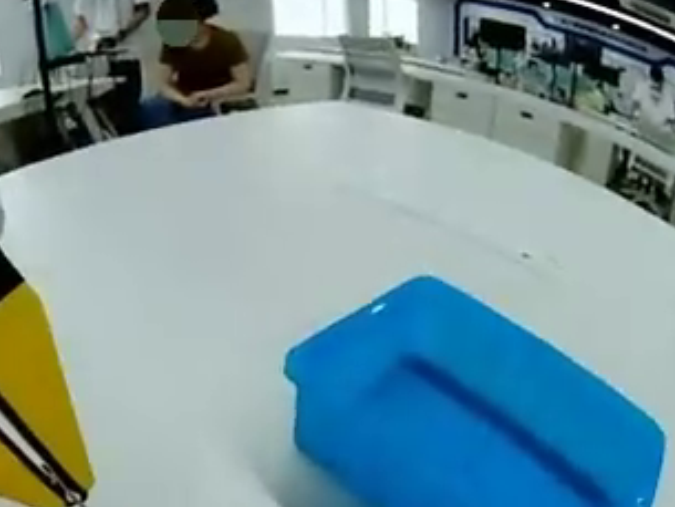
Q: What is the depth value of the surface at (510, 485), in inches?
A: 8.2 in
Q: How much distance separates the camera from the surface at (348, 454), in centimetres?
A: 18.7 cm
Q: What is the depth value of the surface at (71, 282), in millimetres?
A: 330 mm
